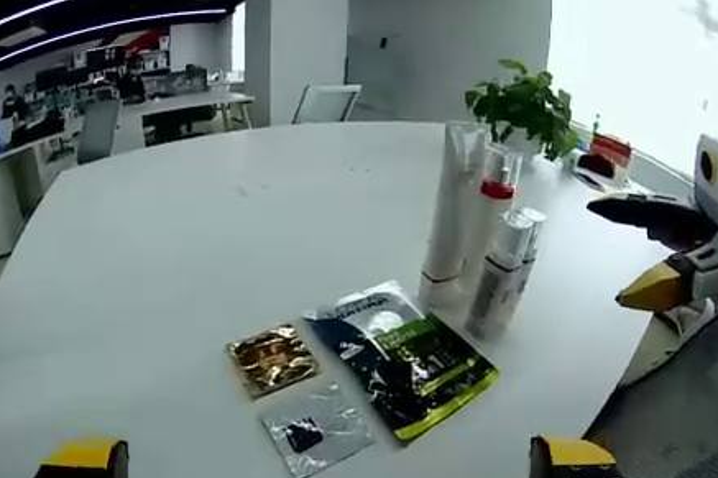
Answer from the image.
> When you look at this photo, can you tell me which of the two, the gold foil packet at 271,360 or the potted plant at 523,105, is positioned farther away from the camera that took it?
the potted plant
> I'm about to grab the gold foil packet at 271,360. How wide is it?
60 mm
